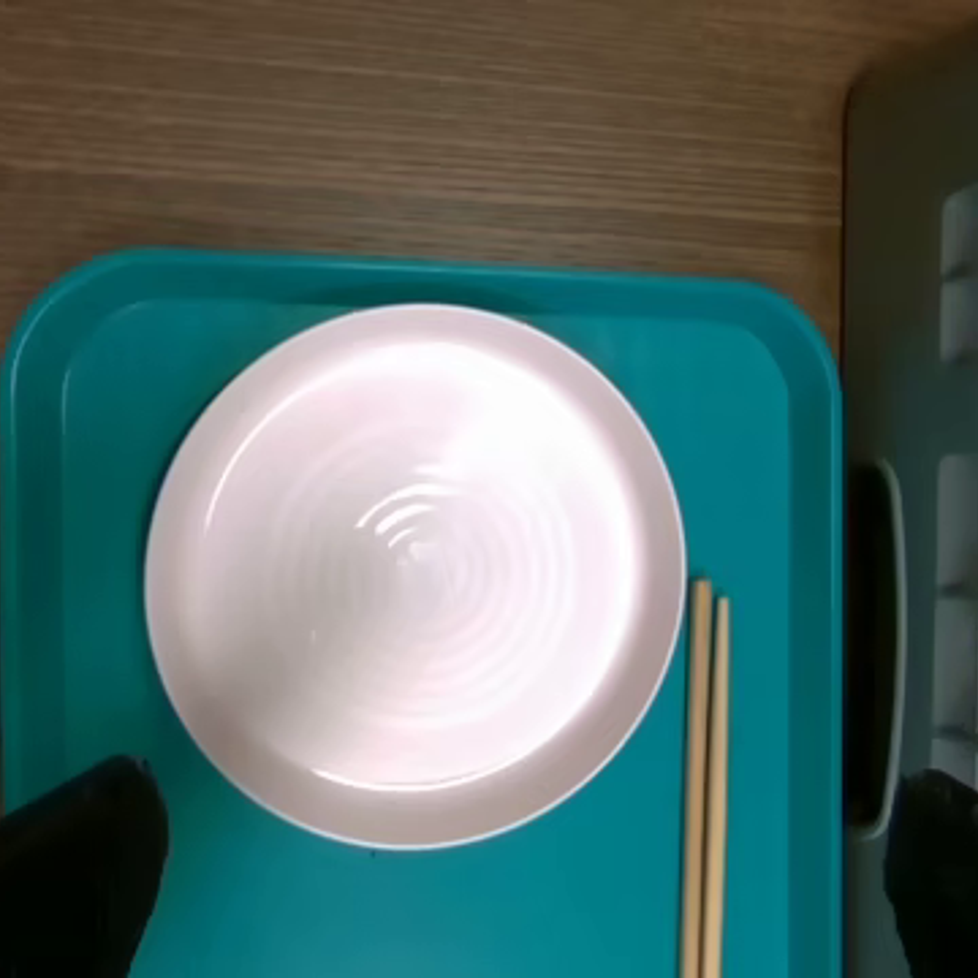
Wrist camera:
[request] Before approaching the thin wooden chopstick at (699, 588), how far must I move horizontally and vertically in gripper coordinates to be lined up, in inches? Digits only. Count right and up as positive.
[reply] +2.6, -4.5
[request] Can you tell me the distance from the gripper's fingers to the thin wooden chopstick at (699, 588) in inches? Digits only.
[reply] 10.2
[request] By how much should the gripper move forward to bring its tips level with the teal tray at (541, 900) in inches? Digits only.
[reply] 6.3
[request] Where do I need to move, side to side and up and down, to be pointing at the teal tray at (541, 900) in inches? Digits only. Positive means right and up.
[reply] +0.2, -8.5
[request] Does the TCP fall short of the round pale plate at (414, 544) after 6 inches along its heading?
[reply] yes
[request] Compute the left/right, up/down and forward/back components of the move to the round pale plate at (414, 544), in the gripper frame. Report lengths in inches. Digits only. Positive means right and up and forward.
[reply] -1.6, -3.3, +8.0
